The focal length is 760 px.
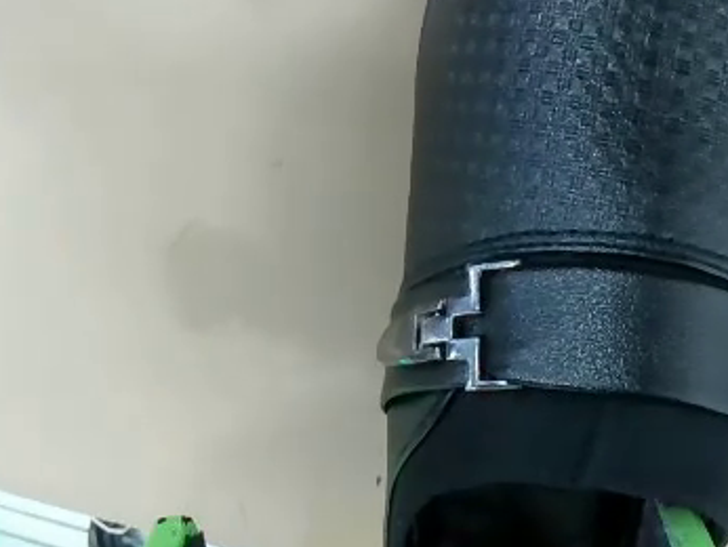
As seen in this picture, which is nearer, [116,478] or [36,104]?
[36,104]

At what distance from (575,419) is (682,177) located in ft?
0.149

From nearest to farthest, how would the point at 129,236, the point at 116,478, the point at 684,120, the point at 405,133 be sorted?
the point at 684,120 < the point at 405,133 < the point at 129,236 < the point at 116,478

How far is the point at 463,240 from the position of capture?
0.138 metres

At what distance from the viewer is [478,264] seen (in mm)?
135

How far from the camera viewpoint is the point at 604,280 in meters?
0.121

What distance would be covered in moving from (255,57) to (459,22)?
0.069 meters

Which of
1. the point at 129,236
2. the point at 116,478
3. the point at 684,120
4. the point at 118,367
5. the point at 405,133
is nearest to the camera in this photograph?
the point at 684,120

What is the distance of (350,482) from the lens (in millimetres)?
255

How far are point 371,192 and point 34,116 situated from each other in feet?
0.340

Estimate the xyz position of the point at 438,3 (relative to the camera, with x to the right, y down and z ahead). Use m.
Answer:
(0.015, -0.058, 0.156)

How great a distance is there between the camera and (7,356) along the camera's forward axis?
253 mm

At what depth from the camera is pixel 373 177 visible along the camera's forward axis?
206mm

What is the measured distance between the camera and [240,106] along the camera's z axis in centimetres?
20.2

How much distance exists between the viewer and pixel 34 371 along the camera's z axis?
254 millimetres

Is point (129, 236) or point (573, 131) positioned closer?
point (573, 131)

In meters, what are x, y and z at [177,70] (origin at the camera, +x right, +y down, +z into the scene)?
(-0.051, -0.056, 0.200)

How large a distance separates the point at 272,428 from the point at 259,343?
0.032 m

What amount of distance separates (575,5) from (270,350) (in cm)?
14.5

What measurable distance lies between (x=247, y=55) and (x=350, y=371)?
0.100 meters

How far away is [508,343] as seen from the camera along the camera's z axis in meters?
0.127

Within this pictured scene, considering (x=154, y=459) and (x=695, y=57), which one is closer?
(x=695, y=57)

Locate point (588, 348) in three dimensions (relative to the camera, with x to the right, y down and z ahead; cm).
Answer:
(3.6, 1.2, 12.0)
